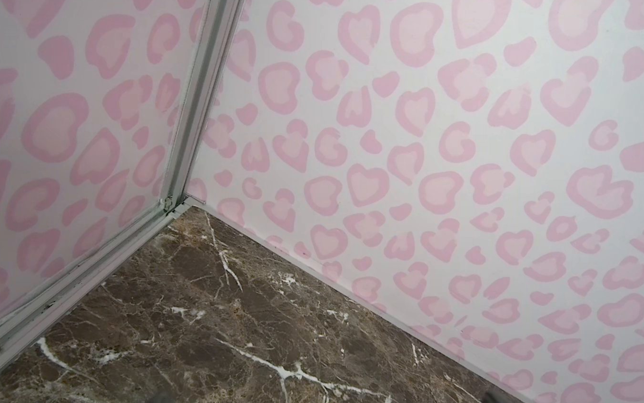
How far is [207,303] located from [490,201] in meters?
0.462

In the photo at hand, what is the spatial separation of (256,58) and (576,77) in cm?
44.5

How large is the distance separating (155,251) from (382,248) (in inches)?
14.88

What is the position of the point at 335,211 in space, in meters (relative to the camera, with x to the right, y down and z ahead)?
(0.023, 0.019, 0.577)

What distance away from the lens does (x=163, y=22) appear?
39.2 centimetres

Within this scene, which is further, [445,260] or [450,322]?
[450,322]

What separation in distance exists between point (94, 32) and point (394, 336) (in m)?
0.581

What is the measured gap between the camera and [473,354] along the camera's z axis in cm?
64.5

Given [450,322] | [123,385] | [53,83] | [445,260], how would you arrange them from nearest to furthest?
1. [53,83]
2. [123,385]
3. [445,260]
4. [450,322]

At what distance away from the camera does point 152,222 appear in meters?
0.533

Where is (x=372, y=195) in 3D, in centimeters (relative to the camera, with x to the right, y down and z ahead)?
(8.7, -0.8, 55.2)

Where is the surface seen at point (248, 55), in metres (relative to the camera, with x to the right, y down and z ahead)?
(-0.112, -0.203, 0.501)

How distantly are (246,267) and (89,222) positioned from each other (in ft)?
0.739

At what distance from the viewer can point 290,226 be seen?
23.89 inches

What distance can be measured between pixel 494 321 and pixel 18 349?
707 millimetres

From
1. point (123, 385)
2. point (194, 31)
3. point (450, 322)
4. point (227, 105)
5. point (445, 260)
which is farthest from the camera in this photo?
point (450, 322)

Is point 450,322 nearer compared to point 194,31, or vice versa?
point 194,31

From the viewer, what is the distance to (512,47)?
438 mm

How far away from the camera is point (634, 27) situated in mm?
408

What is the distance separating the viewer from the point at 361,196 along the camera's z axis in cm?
55.7

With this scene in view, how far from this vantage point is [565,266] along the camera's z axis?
0.538 m

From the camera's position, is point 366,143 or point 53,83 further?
point 366,143

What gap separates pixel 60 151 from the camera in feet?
1.109
